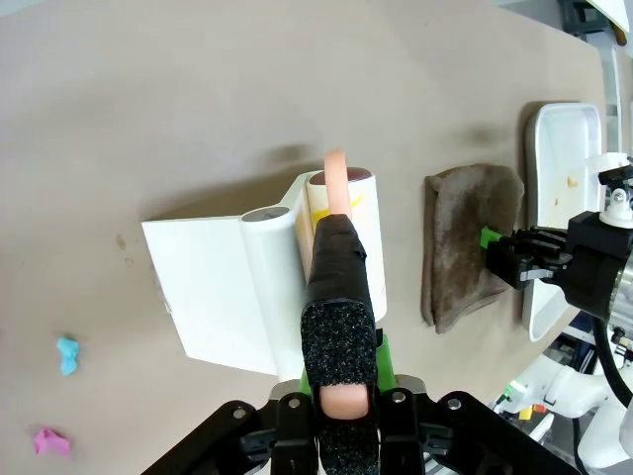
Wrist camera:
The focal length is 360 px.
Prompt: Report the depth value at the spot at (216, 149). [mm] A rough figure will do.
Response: 223

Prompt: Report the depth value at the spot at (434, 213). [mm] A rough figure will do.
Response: 324

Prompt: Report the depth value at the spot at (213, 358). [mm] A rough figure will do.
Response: 228

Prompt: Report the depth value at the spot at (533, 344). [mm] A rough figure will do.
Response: 557

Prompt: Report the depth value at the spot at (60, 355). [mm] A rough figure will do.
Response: 196

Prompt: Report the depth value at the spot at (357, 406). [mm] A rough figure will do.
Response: 94

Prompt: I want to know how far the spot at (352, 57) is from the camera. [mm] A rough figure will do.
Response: 254

